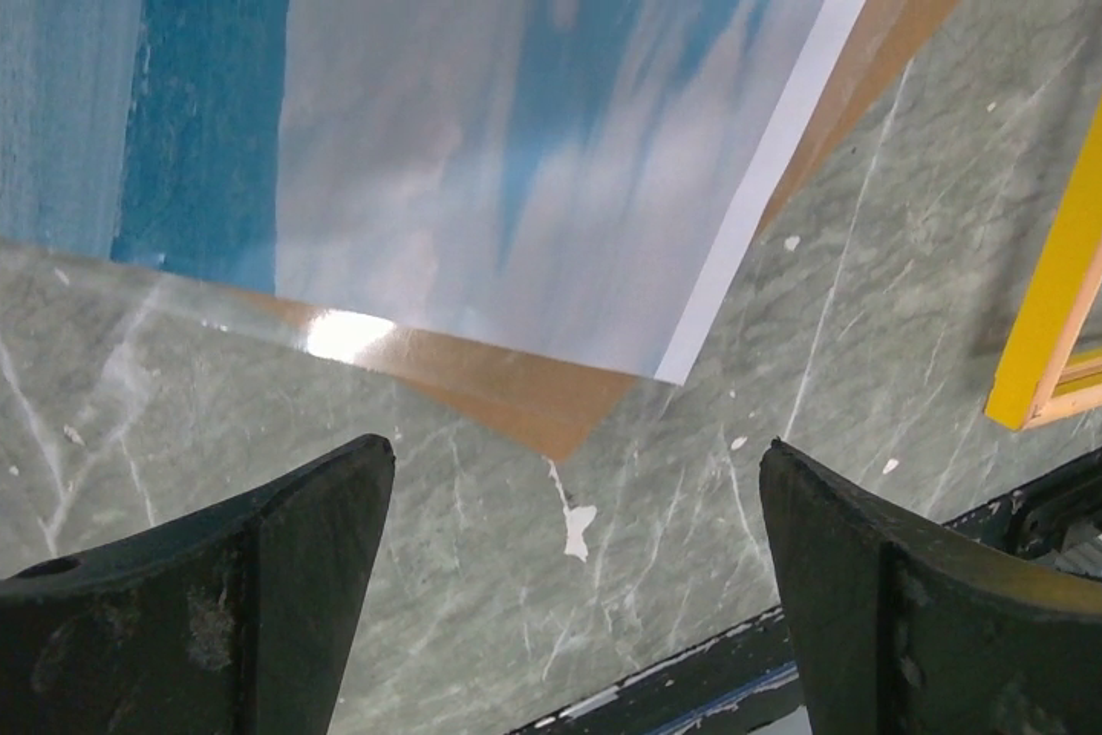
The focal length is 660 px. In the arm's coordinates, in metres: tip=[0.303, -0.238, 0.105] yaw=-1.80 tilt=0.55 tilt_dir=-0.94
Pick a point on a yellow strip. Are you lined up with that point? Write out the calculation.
Yellow strip: pixel (1090, 222)
Going straight down, the gripper lands at: (484, 307)
Gap right in the picture ≈ 0.240 m
Gap up in the picture ≈ 0.017 m
Picture right, in the arm's axes = (cos(yaw), sin(yaw)) = (cos(-1.80), sin(-1.80)) = (-0.227, -0.974)
Picture up, in the arm's axes = (-sin(yaw), cos(yaw)) = (0.974, -0.227)
Move = gap right · picture right + gap up · picture up = 0.240 · (-0.227, -0.974) + 0.017 · (0.974, -0.227) = (-0.038, -0.238) m
Goal = tip + move = (0.303, -0.238) + (-0.038, -0.238) = (0.265, -0.476) m
Length of the move = √((-0.038)² + (-0.238)²) = 0.241 m
Lined up (within 0.02 m)? 0.241 ≥ 0.02, so no
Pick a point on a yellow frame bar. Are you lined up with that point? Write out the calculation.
Yellow frame bar: pixel (1049, 383)
Going straight down, the gripper lands at: (484, 307)
Gap right in the picture ≈ 0.252 m
Gap up in the picture ≈ -0.059 m
Picture right, in the arm's axes = (cos(yaw), sin(yaw)) = (cos(-1.80), sin(-1.80)) = (-0.227, -0.974)
Picture up, in the arm's axes = (-sin(yaw), cos(yaw)) = (0.974, -0.227)
Move = gap right · picture right + gap up · picture up = 0.252 · (-0.227, -0.974) + (-0.059) · (0.974, -0.227) = (-0.115, -0.232) m
Goal = tip + move = (0.303, -0.238) + (-0.115, -0.232) = (0.188, -0.470) m
Length of the move = √((-0.115)² + (-0.232)²) = 0.259 m
Lined up (within 0.02 m)? 0.259 ≥ 0.02, so no
